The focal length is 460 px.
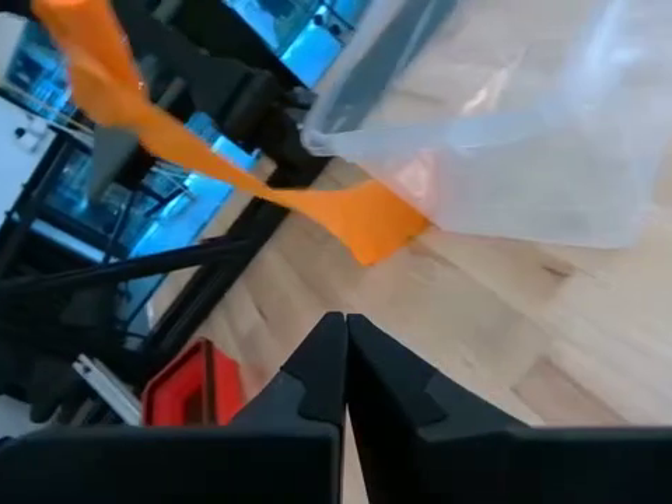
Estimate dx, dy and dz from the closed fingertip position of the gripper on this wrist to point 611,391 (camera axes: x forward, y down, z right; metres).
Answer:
(0.147, 0.057, 0.146)

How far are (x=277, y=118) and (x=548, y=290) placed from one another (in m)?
0.368

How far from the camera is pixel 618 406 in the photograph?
0.822 ft

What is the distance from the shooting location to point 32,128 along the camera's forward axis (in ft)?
8.308

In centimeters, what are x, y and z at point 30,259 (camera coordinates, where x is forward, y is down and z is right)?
(264.3, 4.7, -188.0)

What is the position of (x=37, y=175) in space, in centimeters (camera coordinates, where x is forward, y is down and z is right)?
(255.0, -45.2, -176.9)

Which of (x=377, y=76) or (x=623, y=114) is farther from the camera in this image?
(x=377, y=76)

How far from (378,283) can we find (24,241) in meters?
2.779

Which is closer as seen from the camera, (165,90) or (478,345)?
(478,345)

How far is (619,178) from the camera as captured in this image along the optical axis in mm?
315

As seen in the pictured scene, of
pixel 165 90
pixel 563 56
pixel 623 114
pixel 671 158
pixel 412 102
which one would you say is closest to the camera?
pixel 671 158

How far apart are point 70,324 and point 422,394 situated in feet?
1.929

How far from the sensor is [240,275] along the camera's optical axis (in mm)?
596

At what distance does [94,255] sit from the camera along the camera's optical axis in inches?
116.10

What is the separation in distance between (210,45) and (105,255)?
2.697 metres

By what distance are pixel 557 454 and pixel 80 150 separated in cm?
325.5

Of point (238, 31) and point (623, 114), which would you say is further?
point (238, 31)

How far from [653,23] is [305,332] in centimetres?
38.0

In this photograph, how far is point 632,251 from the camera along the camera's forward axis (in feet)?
0.938

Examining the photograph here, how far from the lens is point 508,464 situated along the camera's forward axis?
0.038 meters

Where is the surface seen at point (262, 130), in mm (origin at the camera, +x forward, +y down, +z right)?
(541, -145, -89)

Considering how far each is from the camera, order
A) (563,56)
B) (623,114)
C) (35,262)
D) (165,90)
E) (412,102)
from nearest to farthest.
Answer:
(623,114), (563,56), (412,102), (165,90), (35,262)

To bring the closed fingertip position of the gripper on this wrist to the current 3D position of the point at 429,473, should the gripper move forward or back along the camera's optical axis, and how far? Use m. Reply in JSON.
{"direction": "back", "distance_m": 0.055}

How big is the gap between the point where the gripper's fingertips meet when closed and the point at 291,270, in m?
0.413

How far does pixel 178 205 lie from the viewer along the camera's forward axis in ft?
10.829

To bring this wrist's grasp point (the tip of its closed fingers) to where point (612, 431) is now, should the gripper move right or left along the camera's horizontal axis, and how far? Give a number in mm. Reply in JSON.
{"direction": "right", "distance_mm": 19}

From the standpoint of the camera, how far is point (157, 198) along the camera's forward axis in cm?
337.9
